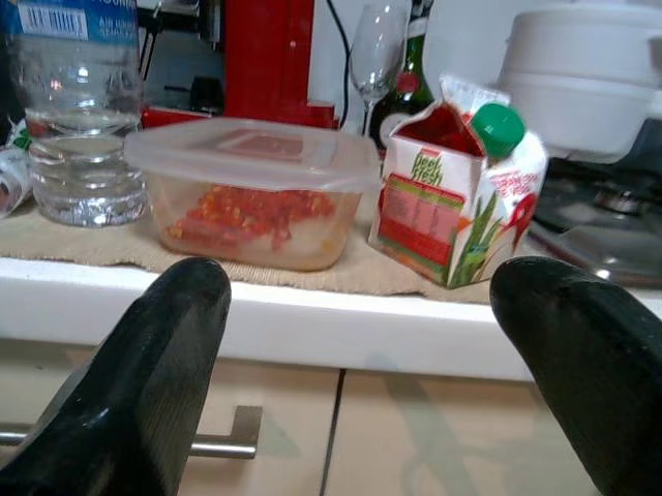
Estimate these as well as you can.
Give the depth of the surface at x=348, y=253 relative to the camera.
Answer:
~24.3 centimeters
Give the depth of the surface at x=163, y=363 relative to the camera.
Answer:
~6.4 centimeters
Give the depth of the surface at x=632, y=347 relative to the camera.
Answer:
~6.2 centimeters
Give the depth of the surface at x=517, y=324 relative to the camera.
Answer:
~9.2 centimeters
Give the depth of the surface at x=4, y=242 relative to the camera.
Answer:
~21.1 centimeters
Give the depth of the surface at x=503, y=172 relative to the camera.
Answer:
~20.5 centimeters
